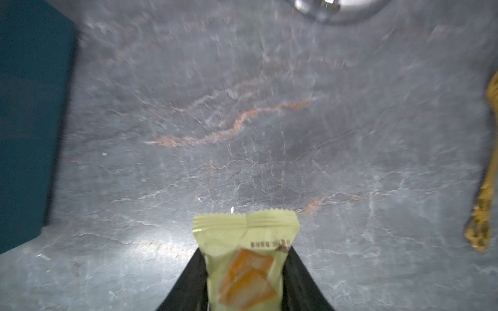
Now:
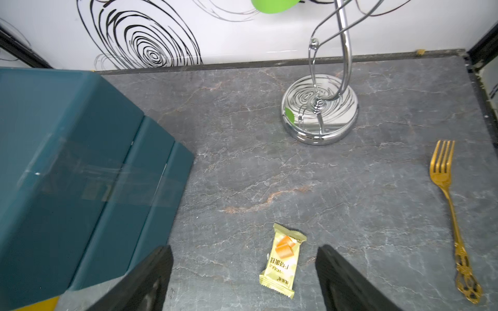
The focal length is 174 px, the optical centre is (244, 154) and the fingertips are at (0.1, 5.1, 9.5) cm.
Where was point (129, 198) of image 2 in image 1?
out of view
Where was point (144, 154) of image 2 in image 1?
out of view
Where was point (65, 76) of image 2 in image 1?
out of view
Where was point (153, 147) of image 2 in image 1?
out of view
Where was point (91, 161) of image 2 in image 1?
out of view
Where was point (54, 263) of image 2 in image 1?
out of view
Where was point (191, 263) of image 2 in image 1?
[105, 227]
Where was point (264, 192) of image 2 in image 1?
[228, 109]
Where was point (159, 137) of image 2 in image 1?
out of view
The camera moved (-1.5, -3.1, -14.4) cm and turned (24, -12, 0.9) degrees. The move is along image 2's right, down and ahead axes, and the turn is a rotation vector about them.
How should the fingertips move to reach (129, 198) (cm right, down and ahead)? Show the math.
Match in image 1: out of view, so can't triangulate
Depth by eye ≈ 23.0 cm
Right of the camera ≈ -15.1 cm
Down from the camera ≈ 5.4 cm
From the fingertips = (right, down, depth) - fingertips = (-15.1, 5.4, 23.0) - (0.1, 5.1, 9.5) = (-15.2, 0.3, 13.5) cm
Between the fingers? no
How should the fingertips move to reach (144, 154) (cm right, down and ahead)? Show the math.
Match in image 1: out of view, so can't triangulate
Depth by eye ≈ 24.1 cm
Right of the camera = (x - centre x) · depth / focal length = (144 - 244) · 24.1 / 174 = -13.9 cm
Down from the camera = (y - centre y) · depth / focal length = (154 - 154) · 24.1 / 174 = 0.0 cm
From the fingertips = (right, down, depth) - fingertips = (-13.9, 0.0, 24.1) - (0.1, 5.1, 9.5) = (-14.0, -5.1, 14.6) cm
Between the fingers? no
